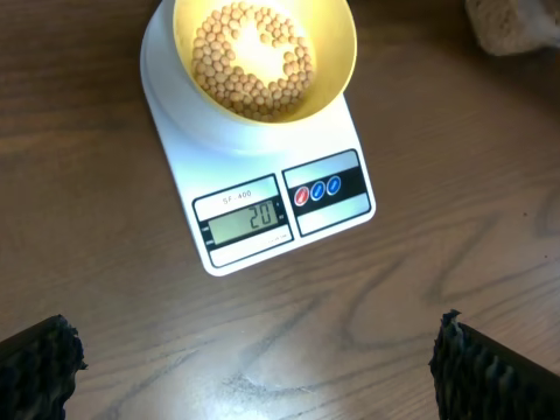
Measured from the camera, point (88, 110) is 28.0 centimetres away.
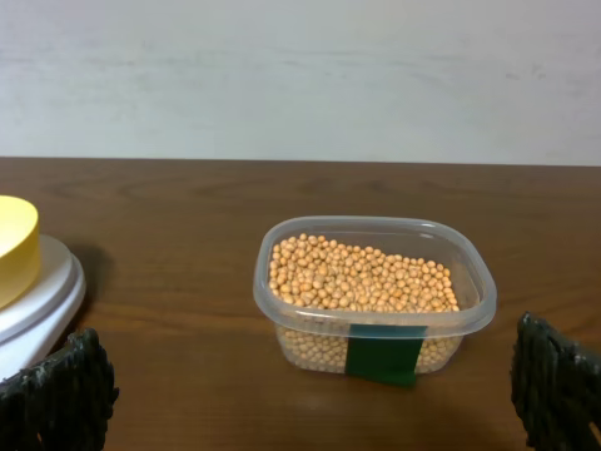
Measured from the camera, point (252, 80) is 55.8 centimetres away.
